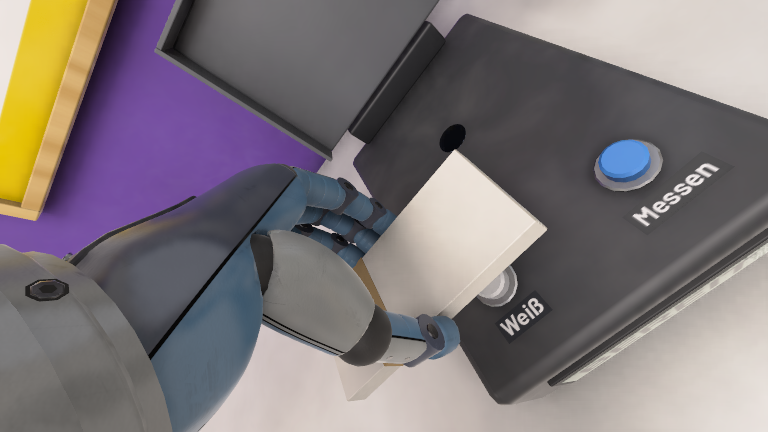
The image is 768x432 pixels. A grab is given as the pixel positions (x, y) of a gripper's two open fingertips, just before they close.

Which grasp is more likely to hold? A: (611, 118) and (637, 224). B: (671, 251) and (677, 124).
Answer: A

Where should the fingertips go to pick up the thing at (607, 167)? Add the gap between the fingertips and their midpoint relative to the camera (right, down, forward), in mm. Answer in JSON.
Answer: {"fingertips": [[556, 207], [717, 114]], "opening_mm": 74, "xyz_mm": [120, -24, 156]}

